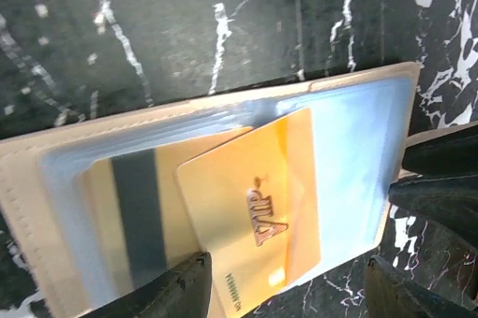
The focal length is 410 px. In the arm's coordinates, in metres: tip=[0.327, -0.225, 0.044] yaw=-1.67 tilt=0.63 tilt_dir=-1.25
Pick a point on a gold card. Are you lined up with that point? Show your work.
Gold card: at (247, 182)
Going straight down, the gripper lands at: (255, 231)
Offset right in the image: about -0.001 m
Offset up in the image: about 0.022 m
Image right, in the arm's axes = (cos(yaw), sin(yaw)) = (cos(-1.67), sin(-1.67)) = (-0.099, -0.995)
Image up, in the arm's axes = (-sin(yaw), cos(yaw)) = (0.995, -0.099)
Move = offset right * image right + offset up * image up = -0.001 * (-0.099, -0.995) + 0.022 * (0.995, -0.099) = (0.022, -0.001) m
Target = tip + move = (0.327, -0.225) + (0.022, -0.001) = (0.349, -0.226) m
Distance to move = sqrt(0.022^2 + (-0.001)^2) = 0.022 m
Lined up (within 0.02 m)? 0.022 >= 0.02, so no
